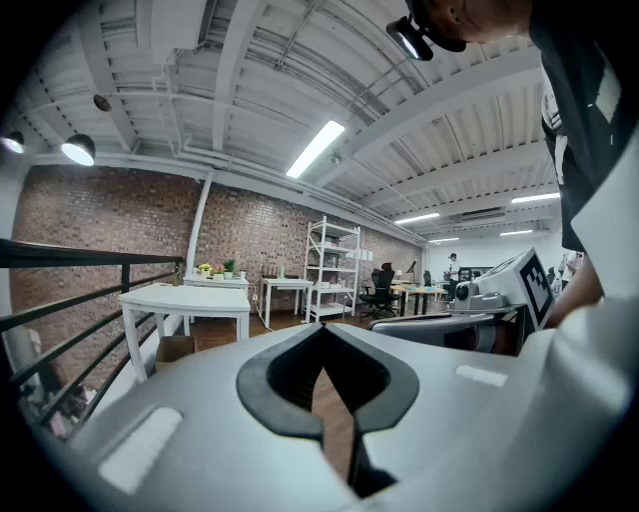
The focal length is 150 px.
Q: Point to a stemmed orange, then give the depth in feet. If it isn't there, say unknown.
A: unknown
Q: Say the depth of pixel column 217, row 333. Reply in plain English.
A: Estimated at 5.4 ft.
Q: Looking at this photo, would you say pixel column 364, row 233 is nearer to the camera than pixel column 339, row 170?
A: no
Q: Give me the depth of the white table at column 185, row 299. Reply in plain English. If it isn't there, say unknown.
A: I'd say 2.3 ft.
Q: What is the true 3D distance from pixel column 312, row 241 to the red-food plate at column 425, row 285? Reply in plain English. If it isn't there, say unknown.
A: unknown
